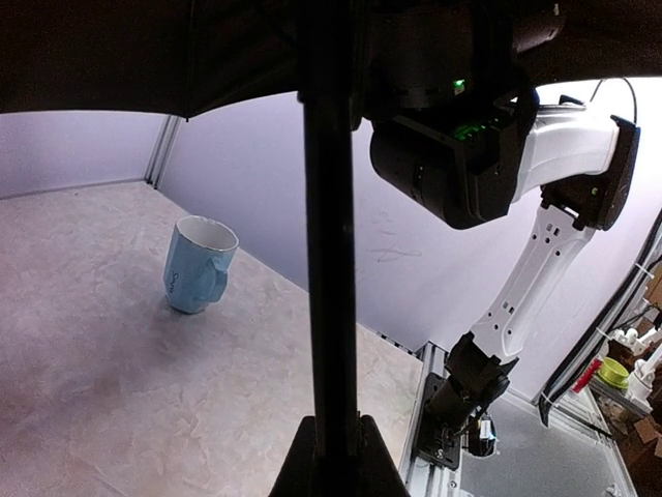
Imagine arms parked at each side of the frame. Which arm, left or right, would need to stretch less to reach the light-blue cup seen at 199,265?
left
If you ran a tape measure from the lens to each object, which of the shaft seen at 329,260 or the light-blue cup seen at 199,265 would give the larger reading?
the light-blue cup
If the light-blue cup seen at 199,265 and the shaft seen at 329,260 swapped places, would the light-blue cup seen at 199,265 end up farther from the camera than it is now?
no
